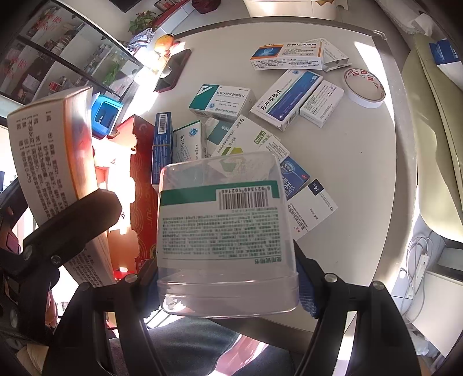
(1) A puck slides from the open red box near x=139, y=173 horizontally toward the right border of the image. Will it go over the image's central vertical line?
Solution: yes
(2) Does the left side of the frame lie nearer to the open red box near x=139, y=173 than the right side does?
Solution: yes
